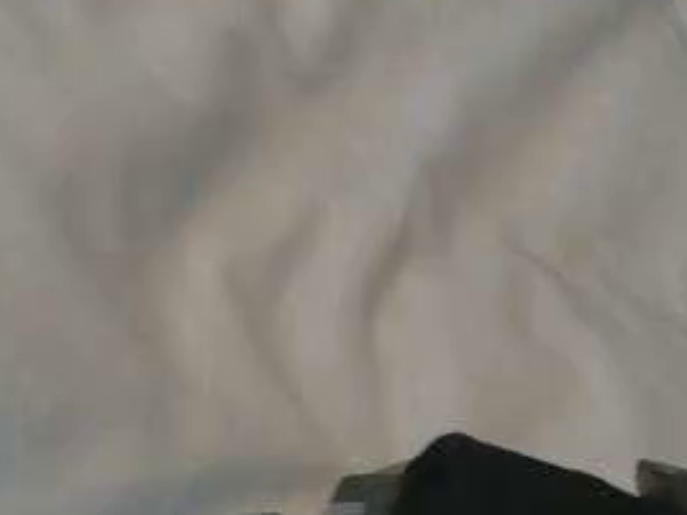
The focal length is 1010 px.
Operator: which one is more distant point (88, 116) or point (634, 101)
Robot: point (634, 101)
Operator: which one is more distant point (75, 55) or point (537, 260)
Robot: point (537, 260)
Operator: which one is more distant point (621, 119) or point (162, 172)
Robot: point (621, 119)
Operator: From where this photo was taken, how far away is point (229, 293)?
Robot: about 240 mm
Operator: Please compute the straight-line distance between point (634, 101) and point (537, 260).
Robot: about 166 mm
